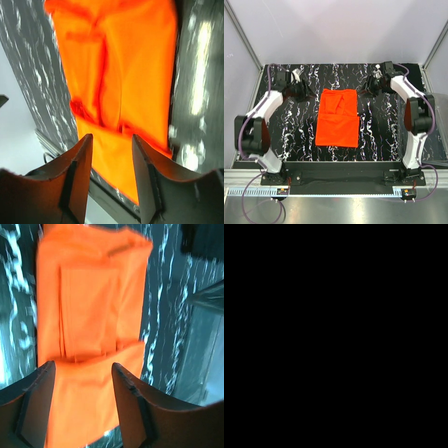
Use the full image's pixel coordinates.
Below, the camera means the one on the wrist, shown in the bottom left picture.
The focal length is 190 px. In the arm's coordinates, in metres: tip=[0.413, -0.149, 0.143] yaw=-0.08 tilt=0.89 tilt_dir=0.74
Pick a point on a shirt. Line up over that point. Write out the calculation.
Shirt: at (90, 297)
Spot straight below the gripper: (18, 336)
Offset right in the image ≈ 0.105 m
Offset up in the image ≈ 0.049 m
Image right, in the arm's axes = (cos(yaw), sin(yaw)) = (cos(-0.08), sin(-0.08)) = (0.997, -0.080)
Image up, in the arm's axes = (-sin(yaw), cos(yaw)) = (0.080, 0.997)
Move = offset right * image right + offset up * image up = 0.105 * (0.997, -0.080) + 0.049 * (0.080, 0.997) = (0.109, 0.040) m
Goal = tip + move = (0.413, -0.149) + (0.109, 0.040) = (0.522, -0.109) m
Distance to move = sqrt(0.109^2 + 0.040^2) = 0.116 m
Already lined up (within 0.02 m)? 0.116 >= 0.02, so no
